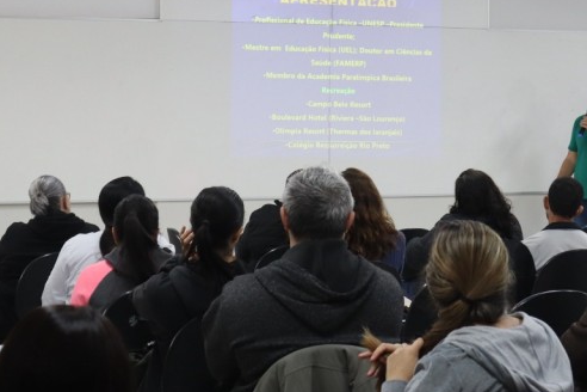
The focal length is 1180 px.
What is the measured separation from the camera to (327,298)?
9.30 feet

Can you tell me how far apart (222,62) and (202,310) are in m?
4.75

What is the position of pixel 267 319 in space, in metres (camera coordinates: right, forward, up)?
(-0.06, 2.80, -0.29)

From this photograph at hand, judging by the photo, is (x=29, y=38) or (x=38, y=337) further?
(x=29, y=38)

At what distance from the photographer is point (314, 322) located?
2808 mm

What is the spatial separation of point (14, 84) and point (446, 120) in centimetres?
299

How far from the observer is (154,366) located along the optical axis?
11.3 ft

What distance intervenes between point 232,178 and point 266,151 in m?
0.30

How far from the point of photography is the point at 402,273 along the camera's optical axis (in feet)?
16.4

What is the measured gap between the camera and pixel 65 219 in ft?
17.4

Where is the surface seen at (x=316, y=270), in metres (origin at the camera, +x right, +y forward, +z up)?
(0.06, 2.88, -0.18)

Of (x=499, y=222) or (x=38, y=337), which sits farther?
(x=499, y=222)

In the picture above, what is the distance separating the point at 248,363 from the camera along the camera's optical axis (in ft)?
9.21

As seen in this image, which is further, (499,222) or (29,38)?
(29,38)

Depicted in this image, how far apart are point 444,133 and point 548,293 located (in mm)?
4814

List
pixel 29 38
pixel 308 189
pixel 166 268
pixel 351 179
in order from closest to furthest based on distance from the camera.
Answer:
pixel 308 189 < pixel 166 268 < pixel 351 179 < pixel 29 38

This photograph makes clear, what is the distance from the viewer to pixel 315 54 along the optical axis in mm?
8138

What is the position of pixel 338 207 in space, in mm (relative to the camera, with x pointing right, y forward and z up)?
(114, 3009, -29)

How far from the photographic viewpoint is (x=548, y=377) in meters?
2.40

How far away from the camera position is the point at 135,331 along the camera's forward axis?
3842 millimetres

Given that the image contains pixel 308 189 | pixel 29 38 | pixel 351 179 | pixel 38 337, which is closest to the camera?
pixel 38 337

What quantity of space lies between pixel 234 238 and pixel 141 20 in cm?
448

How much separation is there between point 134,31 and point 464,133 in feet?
8.14
